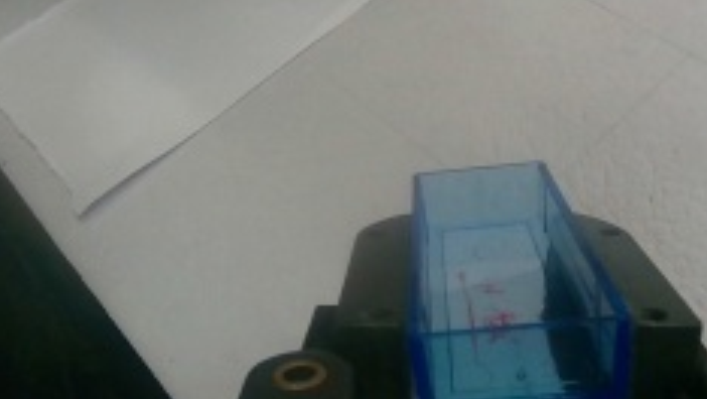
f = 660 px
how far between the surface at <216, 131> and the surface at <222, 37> Just about 4.8 cm.
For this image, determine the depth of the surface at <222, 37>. That's 27.0 cm.
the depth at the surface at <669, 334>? Looks like 7.0 cm.
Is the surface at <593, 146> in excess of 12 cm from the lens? Yes
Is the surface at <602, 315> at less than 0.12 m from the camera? Yes
